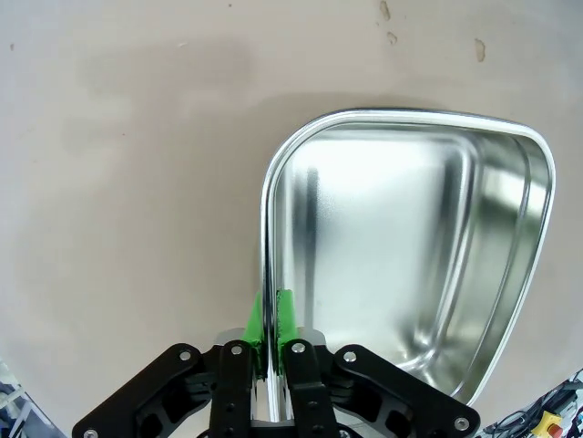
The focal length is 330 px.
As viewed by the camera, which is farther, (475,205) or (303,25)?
(475,205)

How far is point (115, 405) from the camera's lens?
7.7 centimetres

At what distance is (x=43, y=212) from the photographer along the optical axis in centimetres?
14.6

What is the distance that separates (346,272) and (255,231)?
5.4 centimetres

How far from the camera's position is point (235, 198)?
0.157 metres

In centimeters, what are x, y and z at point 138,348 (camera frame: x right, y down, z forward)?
(-9.4, 7.8, 18.9)

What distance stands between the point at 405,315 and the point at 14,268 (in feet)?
0.815

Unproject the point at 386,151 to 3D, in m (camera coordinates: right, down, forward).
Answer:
(0.049, -0.035, 0.149)

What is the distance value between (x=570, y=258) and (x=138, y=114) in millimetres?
327

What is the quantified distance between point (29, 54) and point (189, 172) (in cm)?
10.8

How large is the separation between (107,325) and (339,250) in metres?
0.148

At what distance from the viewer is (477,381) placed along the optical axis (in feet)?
0.589

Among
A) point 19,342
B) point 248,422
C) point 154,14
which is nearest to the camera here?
point 248,422

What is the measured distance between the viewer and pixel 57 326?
0.581 ft

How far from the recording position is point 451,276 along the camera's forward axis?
183mm

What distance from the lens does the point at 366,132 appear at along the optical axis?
0.476 ft

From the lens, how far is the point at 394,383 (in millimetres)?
89

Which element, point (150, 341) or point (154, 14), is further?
point (150, 341)

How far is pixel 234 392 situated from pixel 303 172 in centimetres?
10.0

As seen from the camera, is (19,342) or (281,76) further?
(19,342)

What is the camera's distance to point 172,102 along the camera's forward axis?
5.32 inches

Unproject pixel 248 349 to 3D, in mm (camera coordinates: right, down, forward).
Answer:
(-12, 42, 107)

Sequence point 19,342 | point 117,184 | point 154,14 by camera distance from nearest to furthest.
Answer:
point 154,14, point 117,184, point 19,342
